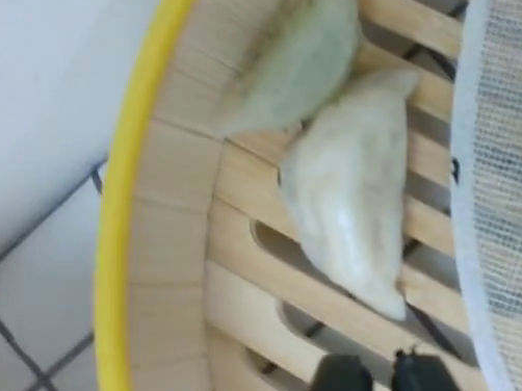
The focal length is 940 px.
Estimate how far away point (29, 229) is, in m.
0.26
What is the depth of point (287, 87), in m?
0.23
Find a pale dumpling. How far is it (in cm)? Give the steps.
Location: (344, 162)
Opposite edges: (341, 286), (351, 82)
Apparent size = √((351 − 341)² + (286 − 82)²) = 204 px
Actual size ≈ 5.0 cm
Depth = focal length × actual size / apparent size = 940 × 5.0 / 204 = 23.0 cm
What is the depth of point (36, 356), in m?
0.26
